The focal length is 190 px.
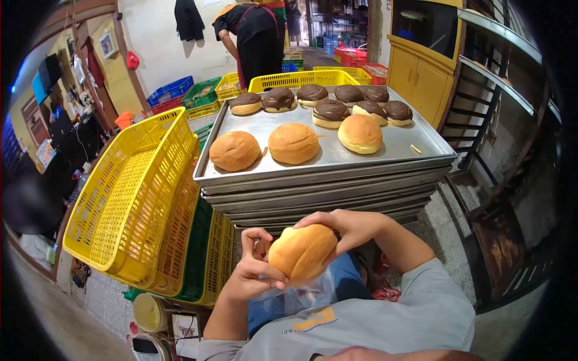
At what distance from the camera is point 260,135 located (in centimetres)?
50.1

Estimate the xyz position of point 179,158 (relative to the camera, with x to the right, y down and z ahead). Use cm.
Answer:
(-34.4, -5.9, 54.0)

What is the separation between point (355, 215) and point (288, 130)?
224mm

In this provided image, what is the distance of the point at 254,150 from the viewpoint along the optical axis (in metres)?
0.41

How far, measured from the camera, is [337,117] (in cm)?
46.5

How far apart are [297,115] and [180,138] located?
0.40 metres

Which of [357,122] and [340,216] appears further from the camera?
[357,122]

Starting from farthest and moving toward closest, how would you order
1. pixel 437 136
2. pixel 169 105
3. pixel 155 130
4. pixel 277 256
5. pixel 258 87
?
pixel 169 105
pixel 258 87
pixel 155 130
pixel 437 136
pixel 277 256

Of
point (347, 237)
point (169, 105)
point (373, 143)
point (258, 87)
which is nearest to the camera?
point (347, 237)

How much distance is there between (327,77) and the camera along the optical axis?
1055 millimetres

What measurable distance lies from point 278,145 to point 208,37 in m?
2.23

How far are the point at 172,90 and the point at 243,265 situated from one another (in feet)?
7.99

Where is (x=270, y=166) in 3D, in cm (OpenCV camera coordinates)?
(-3.0, -2.1, 40.0)

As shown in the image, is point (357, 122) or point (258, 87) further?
point (258, 87)

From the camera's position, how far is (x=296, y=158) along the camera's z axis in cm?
38.6

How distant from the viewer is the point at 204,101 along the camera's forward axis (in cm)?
176.6

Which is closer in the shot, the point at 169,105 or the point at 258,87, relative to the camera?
the point at 258,87

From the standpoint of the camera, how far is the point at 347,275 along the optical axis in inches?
16.42

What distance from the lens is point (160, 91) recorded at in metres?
2.03

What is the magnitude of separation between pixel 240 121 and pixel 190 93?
6.145 ft

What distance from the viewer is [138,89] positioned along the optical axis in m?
2.02

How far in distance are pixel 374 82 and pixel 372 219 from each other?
1894 mm

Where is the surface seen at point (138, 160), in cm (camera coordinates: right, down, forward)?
(-64.0, -6.9, 63.0)
